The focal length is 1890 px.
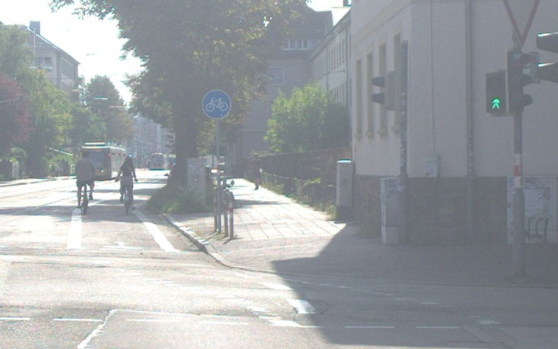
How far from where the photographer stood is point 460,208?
99.7 feet

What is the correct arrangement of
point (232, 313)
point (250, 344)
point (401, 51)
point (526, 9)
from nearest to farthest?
1. point (250, 344)
2. point (232, 313)
3. point (526, 9)
4. point (401, 51)

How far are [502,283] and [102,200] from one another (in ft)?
95.6

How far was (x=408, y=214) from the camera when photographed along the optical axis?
3104 cm

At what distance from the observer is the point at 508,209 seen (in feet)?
98.8

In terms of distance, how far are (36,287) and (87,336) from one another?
611 cm

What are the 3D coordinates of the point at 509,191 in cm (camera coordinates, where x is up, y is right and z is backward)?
(-27, 364, -3010)

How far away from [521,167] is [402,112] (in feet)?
19.7

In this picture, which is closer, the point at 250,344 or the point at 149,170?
the point at 250,344

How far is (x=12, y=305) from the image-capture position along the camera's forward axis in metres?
19.5

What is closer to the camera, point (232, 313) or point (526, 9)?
point (232, 313)

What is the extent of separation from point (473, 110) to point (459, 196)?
137cm

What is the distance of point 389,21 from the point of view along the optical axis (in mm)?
37119

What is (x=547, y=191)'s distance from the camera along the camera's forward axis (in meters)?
29.6

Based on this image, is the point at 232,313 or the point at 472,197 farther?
the point at 472,197

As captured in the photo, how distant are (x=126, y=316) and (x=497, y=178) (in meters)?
12.5

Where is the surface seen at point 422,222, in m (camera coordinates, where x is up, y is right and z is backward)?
(-0.76, 2.31, -30.58)

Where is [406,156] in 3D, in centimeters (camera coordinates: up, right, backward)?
(34, 232, -3456)

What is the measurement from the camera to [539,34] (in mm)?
25454

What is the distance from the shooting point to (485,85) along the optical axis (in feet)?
99.0

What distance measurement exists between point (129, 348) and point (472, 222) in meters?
15.0

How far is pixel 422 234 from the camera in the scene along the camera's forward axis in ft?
100

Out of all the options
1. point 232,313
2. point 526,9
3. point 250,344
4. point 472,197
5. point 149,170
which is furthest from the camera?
point 149,170
